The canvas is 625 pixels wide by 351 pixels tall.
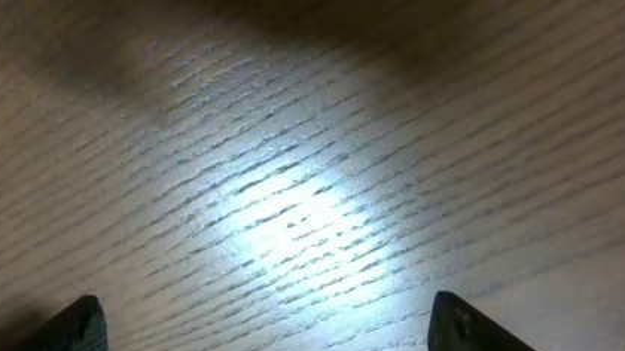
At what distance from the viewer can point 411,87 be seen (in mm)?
129

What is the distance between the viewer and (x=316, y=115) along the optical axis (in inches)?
5.12

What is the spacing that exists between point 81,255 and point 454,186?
0.114m

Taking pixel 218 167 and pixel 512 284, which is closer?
pixel 218 167

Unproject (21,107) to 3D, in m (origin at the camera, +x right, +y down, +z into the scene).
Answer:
(-0.079, -0.018, 0.123)

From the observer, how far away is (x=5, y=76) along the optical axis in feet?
0.390

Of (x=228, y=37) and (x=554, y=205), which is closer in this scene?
(x=228, y=37)

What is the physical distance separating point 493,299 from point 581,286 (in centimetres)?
2.7

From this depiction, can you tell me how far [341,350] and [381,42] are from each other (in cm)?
10.2

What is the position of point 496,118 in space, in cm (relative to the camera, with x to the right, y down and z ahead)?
(4.8, -1.5, 13.4)

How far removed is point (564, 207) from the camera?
148 mm

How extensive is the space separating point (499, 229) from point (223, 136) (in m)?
0.085

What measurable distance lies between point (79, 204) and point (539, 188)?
0.436 feet

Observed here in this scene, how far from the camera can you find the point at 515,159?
0.459ft

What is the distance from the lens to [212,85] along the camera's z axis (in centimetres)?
12.4

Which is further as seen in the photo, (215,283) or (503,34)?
(215,283)

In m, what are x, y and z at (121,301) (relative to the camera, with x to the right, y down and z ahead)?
(-0.062, 0.041, 0.152)

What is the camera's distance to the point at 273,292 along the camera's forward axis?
0.507ft

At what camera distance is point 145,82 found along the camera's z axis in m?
0.122

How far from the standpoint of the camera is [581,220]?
5.91 inches
